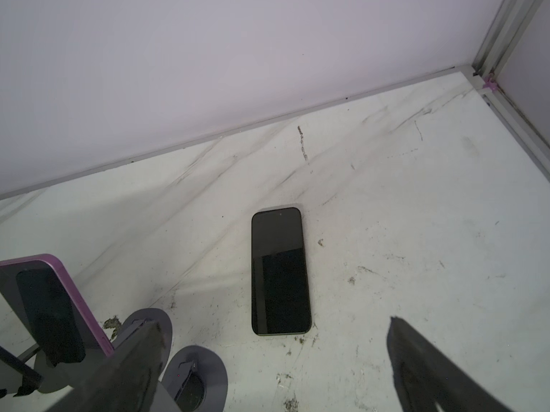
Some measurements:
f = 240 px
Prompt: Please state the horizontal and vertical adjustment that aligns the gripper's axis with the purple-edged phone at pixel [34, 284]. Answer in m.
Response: You'd move 0.197 m left and 0.069 m down.

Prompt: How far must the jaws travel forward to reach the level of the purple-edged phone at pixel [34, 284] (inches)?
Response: Approx. 3.6 in.

